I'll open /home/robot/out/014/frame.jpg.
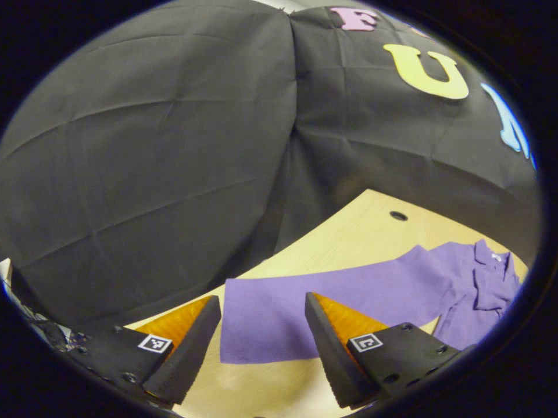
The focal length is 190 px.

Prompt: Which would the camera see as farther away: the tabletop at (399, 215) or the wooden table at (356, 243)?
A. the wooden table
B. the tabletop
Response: B

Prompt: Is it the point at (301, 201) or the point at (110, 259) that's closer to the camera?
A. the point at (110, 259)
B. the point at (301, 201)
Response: A

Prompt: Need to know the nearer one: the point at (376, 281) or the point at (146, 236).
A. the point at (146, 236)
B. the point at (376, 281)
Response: B

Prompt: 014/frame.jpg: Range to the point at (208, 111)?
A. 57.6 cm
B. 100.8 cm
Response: A

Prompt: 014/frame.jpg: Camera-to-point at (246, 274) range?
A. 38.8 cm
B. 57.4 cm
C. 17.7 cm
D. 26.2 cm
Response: D

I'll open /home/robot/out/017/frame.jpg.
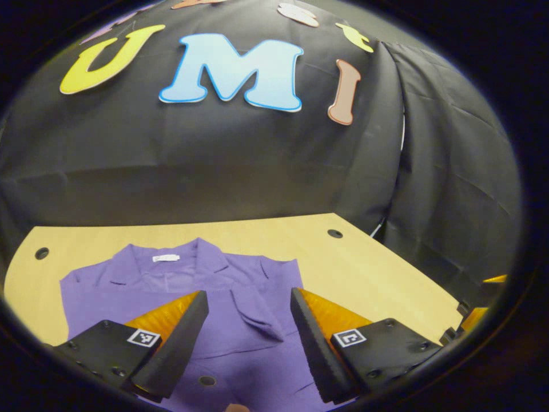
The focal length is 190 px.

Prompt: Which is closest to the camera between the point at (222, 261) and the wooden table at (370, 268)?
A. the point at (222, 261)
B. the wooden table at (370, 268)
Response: A

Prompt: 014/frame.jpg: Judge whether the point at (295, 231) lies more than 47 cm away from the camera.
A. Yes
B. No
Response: A

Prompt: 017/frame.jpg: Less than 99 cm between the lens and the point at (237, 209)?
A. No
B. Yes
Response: B

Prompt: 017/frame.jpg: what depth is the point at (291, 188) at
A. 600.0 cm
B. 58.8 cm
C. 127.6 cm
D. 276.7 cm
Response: B

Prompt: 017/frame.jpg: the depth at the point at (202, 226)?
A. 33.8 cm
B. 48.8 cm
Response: B

